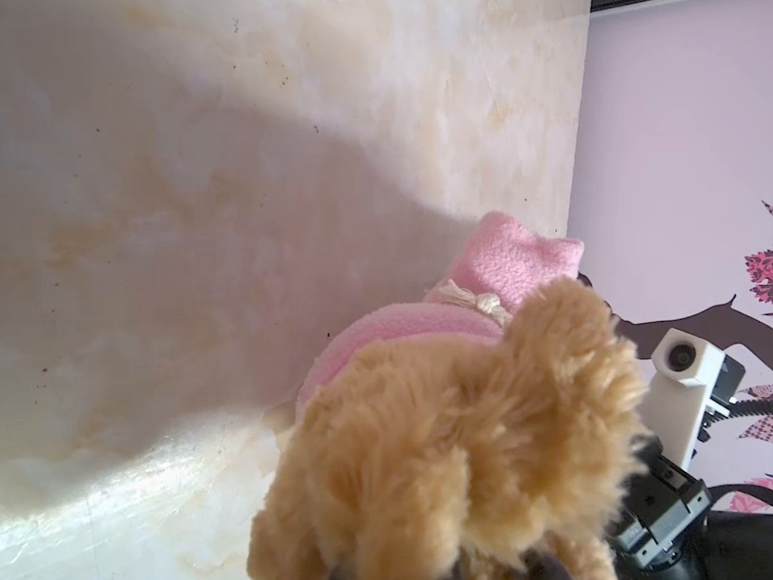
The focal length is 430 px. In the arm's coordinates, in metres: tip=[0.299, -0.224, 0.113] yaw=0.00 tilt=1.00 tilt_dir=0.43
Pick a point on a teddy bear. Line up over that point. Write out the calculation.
Teddy bear: at (395, 491)
Spot straight below the gripper: (141, 406)
Gap right in the picture ≈ -0.013 m (measured parallel to the ground, though from here the point appears right of the landing spot)
Gap up in the picture ≈ 0.019 m (measured parallel to the ground, though from here the point appears below the landing spot)
Picture right, in the arm's axes = (cos(yaw), sin(yaw)) = (cos(0.00), sin(0.00)) = (1.000, 0.000)
Picture up, in the arm's axes = (-sin(yaw), cos(yaw)) = (0.000, 1.000)
Move = gap right × picture right + gap up × picture up = -0.013 × (1.000, 0.000) + 0.019 × (0.000, 1.000) = (-0.013, 0.019) m
Target = tip + move = (0.299, -0.224) + (-0.013, 0.019) = (0.286, -0.205) m
Length of the move = √((-0.013)² + 0.019²) = 0.023 m
Lined up already (within 0.02 m)? 0.023 ≥ 0.02, so no
